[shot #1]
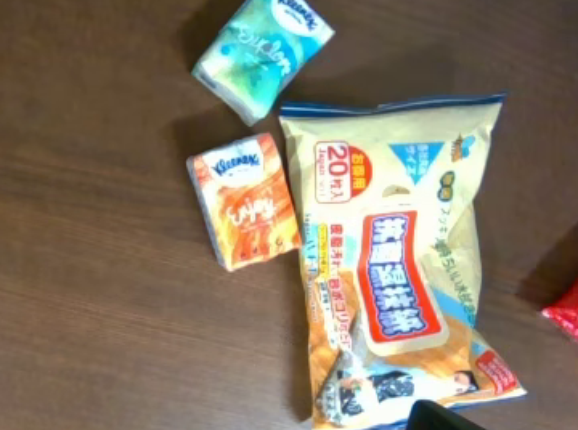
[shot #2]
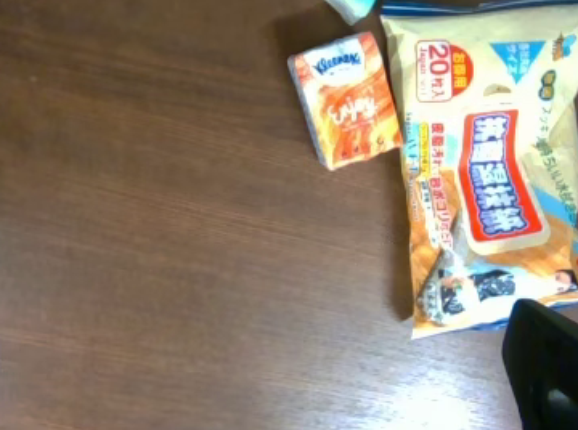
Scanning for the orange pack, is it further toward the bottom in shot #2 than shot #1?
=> no
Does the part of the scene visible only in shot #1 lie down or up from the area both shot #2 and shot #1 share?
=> up
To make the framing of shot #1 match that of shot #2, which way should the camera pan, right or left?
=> left
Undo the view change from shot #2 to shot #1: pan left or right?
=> left
